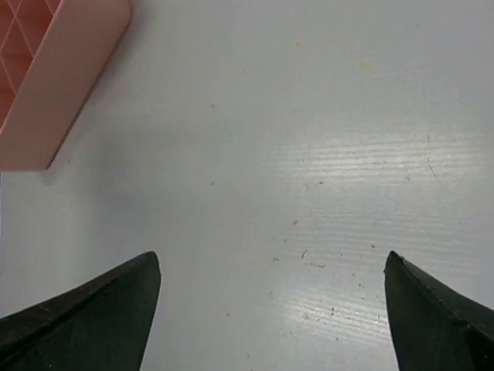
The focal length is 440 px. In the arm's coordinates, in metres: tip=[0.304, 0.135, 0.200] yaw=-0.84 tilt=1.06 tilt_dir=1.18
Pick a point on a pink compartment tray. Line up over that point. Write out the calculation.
Pink compartment tray: at (55, 25)
Spot straight below the gripper: (451, 243)
Error right in the picture ≈ -0.375 m
Error up in the picture ≈ 0.220 m
Picture right, in the arm's axes = (cos(yaw), sin(yaw)) = (cos(-0.84), sin(-0.84)) = (0.667, -0.745)
Picture up, in the arm's axes = (-sin(yaw), cos(yaw)) = (0.745, 0.667)
Move = error right × picture right + error up × picture up = -0.375 × (0.667, -0.745) + 0.220 × (0.745, 0.667) = (-0.086, 0.426) m
Goal = tip + move = (0.304, 0.135) + (-0.086, 0.426) = (0.218, 0.561) m
Length of the move = √((-0.086)² + 0.426²) = 0.435 m
Already lined up (within 0.02 m)? 0.435 ≥ 0.02, so no
